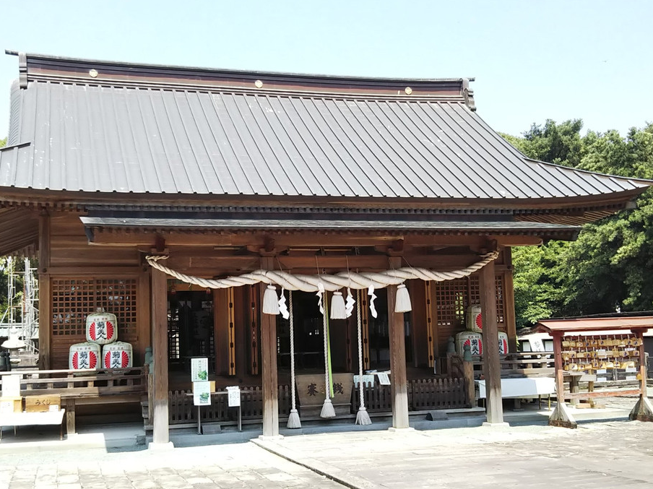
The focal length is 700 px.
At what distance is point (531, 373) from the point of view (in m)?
14.7

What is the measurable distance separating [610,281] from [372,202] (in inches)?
1076

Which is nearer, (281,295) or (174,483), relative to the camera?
(174,483)

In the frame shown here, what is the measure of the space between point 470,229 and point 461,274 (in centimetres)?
102

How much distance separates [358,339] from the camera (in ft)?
46.7

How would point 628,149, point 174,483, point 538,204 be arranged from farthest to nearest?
point 628,149, point 538,204, point 174,483

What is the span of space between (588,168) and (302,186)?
92.4 ft

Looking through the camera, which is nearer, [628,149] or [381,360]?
[381,360]

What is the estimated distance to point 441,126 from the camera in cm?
1756

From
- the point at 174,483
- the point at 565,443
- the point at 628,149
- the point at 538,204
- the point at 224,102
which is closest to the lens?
the point at 174,483

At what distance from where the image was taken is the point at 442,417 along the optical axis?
13.5 metres

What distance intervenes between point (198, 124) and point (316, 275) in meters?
5.20

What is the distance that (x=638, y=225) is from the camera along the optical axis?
34.4 m

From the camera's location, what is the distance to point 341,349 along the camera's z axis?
52.2 feet

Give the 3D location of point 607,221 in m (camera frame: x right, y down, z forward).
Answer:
(14.08, -1.16, 35.46)

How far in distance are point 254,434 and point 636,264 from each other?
28.0 meters

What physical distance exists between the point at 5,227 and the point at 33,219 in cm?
98

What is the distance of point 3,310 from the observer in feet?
144

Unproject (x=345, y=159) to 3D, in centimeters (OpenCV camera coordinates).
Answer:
(40, -181, 1488)

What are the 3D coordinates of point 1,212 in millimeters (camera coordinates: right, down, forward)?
(-5933, -582, 12610)

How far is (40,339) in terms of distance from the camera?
43.7 ft

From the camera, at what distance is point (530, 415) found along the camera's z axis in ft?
47.2

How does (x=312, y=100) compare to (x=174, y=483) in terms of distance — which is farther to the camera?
(x=312, y=100)
